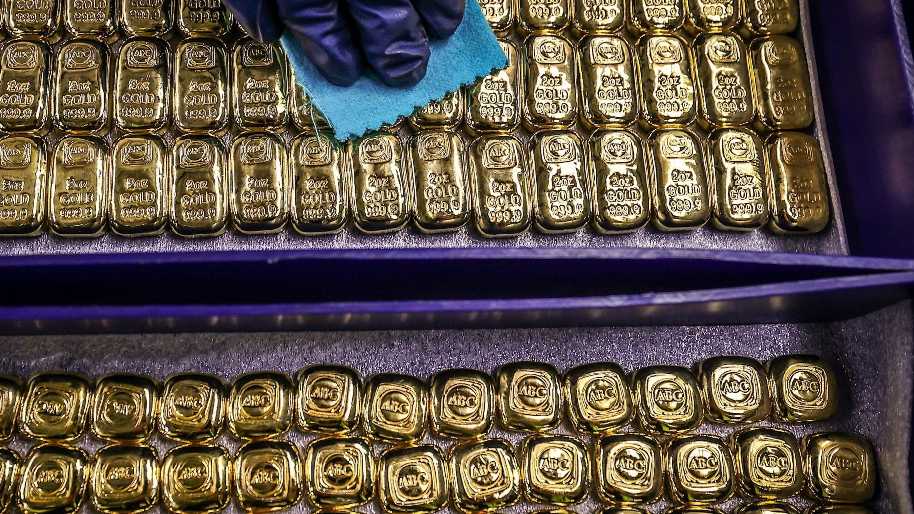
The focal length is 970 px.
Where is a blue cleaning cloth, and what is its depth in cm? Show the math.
Position in the image: (402, 101)
Edges: (315, 104), (500, 48)
Size in the image = sqrt((500 - 315)^2 + (104 - 48)^2) = 193 px
Real size: about 7.2 cm
Depth = focal length * real size / size in the image = 970 * 7.2 / 193 = 36.2 cm
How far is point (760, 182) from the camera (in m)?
0.364
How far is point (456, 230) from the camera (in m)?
0.364
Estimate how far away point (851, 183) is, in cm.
36.7
